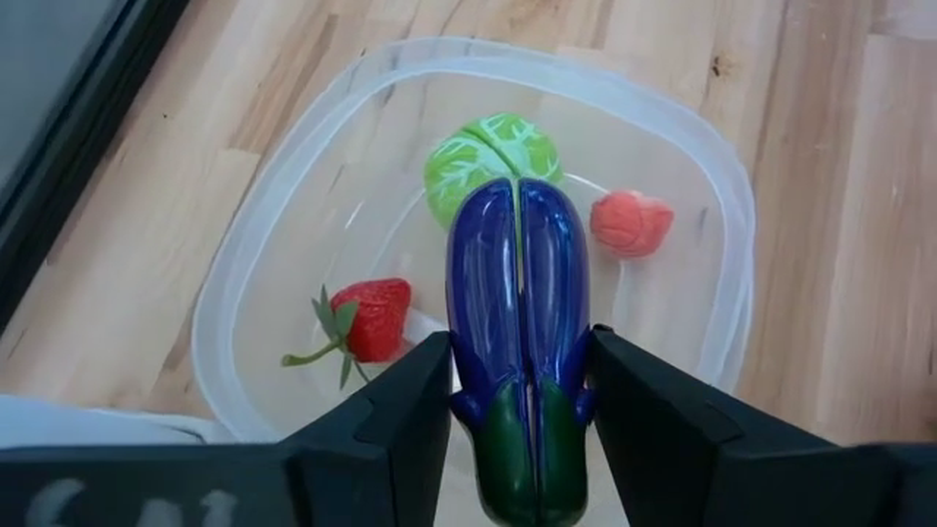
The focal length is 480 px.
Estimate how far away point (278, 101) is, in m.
0.251
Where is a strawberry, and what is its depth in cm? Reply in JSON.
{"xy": [362, 316], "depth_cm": 17.0}
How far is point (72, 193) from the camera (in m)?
0.250
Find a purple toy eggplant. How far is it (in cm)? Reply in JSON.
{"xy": [519, 324], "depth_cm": 9.3}
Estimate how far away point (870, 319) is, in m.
0.175
